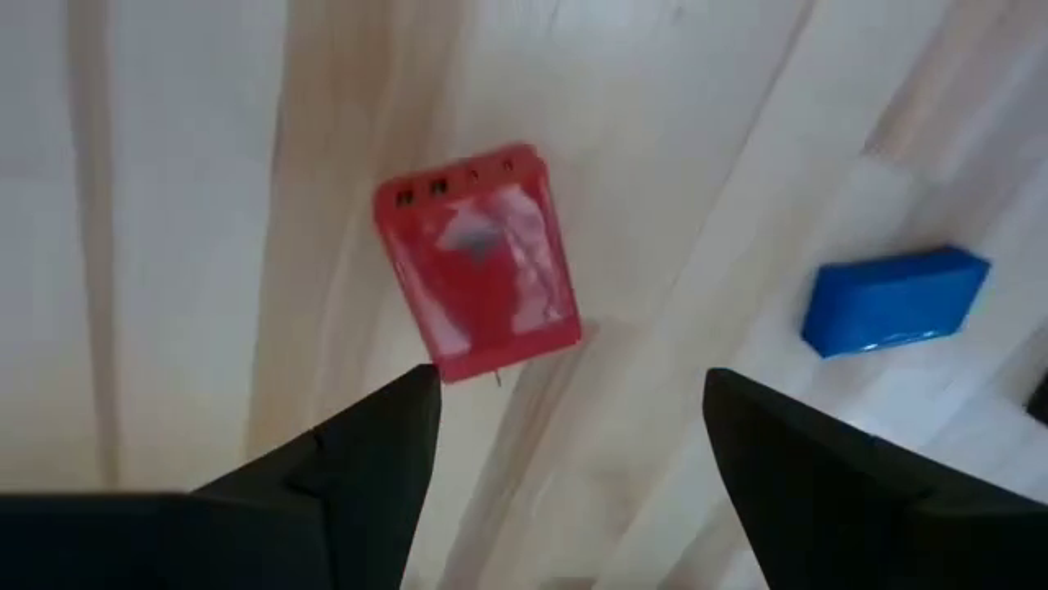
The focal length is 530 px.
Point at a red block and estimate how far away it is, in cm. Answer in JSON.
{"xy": [464, 213], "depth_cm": 13.2}
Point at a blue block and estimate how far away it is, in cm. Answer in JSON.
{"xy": [889, 302], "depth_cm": 19.7}
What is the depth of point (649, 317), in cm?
19.8
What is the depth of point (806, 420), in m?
0.08
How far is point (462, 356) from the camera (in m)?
0.15
